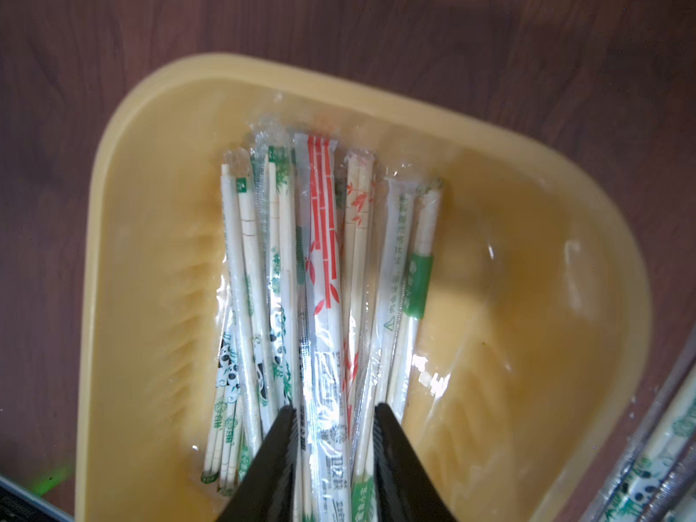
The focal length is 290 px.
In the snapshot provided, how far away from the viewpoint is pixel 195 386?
0.176 meters

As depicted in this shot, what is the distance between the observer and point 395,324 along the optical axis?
0.134 meters

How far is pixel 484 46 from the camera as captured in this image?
0.118m

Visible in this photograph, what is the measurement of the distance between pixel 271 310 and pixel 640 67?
0.568ft

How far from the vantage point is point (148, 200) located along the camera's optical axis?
0.368 feet

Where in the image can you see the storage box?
[522,294]

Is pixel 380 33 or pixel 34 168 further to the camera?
pixel 34 168

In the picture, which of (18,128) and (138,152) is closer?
(138,152)

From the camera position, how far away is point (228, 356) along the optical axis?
0.532ft

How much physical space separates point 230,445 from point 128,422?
0.058 metres

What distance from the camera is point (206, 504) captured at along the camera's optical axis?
0.183m

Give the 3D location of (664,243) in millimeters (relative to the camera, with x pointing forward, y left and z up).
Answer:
(121, -128, 7)

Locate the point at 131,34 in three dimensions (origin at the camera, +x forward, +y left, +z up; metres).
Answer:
(0.142, 0.108, 0.105)

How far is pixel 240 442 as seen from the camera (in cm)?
17.3

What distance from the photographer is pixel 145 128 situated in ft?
0.305

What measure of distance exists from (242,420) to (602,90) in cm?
21.3

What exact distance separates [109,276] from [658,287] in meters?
0.221

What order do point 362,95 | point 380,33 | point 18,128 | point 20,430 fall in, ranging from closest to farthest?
point 362,95
point 380,33
point 18,128
point 20,430
